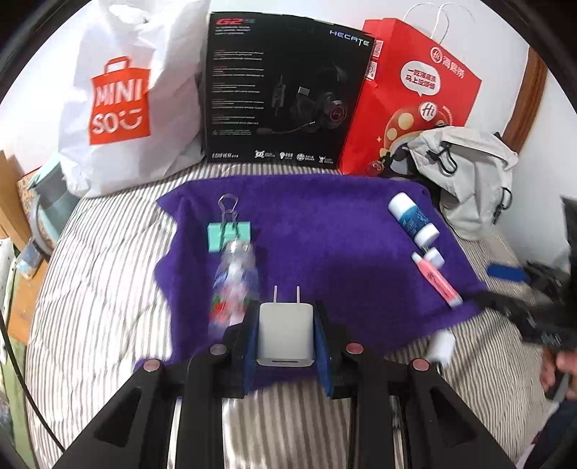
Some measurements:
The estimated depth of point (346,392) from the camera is 6.2 centimeters.
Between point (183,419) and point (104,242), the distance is 25.9 centimeters.
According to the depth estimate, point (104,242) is 20.4 centimeters from the camera.
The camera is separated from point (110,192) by 24.2 centimeters.
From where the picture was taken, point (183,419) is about 4.1 centimeters away.
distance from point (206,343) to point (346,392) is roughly 12.1 centimeters
